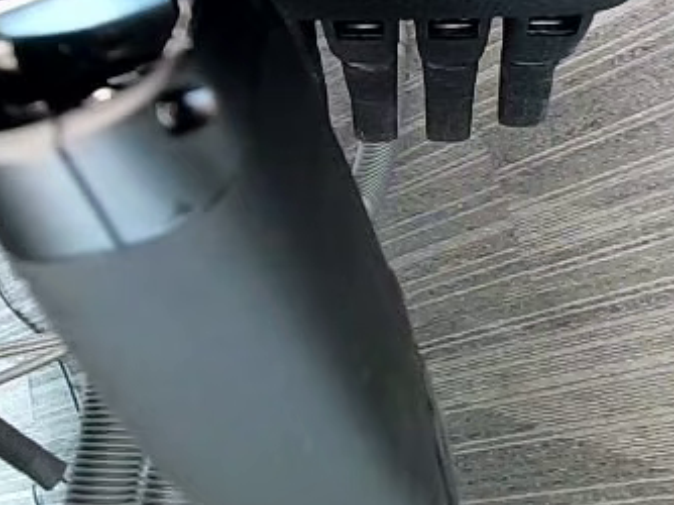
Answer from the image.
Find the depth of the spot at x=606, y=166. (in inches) ~24 in
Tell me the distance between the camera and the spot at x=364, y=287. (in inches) ~3 in
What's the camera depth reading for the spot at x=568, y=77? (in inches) ~25 in
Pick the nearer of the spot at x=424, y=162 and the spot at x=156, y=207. The spot at x=156, y=207
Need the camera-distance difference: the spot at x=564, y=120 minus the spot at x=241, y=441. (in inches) ~22 in
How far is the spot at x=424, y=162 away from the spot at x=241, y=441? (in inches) ~27 in
